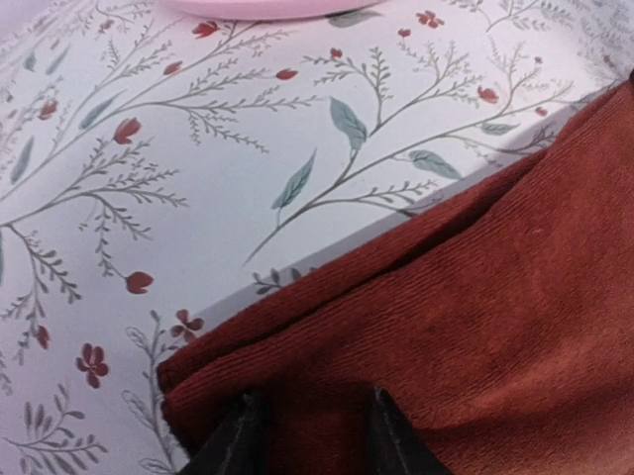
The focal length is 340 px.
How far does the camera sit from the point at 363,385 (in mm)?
91

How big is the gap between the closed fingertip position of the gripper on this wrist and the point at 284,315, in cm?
2.9

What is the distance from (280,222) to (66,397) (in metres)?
0.115

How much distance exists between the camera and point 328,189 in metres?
0.125

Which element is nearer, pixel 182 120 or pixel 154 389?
pixel 154 389

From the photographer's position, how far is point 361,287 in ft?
0.323

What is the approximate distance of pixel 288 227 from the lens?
12.1cm

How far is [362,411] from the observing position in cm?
8.9

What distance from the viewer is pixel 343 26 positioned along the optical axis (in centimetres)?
15.6

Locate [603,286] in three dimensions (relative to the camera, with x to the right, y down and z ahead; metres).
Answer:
(0.112, 0.021, 0.096)

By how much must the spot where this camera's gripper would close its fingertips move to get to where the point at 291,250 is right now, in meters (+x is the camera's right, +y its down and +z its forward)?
(-0.008, -0.045, 0.024)

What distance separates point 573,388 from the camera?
86 mm

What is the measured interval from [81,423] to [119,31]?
221 mm

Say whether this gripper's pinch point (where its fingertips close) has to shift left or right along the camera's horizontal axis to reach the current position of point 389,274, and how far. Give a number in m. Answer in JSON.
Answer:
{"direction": "right", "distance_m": 0.023}

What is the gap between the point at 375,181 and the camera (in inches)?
4.94

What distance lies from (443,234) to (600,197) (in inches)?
3.19

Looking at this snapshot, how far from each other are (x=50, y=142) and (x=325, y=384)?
0.180 m

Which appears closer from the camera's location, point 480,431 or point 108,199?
point 480,431

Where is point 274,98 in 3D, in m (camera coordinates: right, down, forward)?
(-0.017, -0.059, 0.140)

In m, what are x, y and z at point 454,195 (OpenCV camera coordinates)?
(0.054, -0.014, 0.123)

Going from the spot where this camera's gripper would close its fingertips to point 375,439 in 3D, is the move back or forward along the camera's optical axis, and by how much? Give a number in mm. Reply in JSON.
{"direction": "back", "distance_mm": 19}

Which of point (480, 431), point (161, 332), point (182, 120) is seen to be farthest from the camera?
point (182, 120)

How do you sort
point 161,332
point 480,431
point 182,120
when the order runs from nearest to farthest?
1. point 480,431
2. point 161,332
3. point 182,120

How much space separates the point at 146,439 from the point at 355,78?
0.565 feet

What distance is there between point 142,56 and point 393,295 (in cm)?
17.8

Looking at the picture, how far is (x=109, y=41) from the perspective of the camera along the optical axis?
165mm
